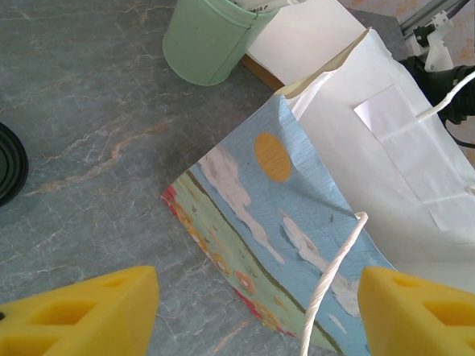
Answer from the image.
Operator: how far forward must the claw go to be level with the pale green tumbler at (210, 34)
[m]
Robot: ~0.31 m
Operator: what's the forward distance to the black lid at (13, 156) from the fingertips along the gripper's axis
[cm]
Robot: ~19 cm
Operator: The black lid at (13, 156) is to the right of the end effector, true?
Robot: no
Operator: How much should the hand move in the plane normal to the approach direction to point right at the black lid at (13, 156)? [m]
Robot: 0.22 m left and 0.05 m down
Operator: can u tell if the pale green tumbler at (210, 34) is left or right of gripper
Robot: left
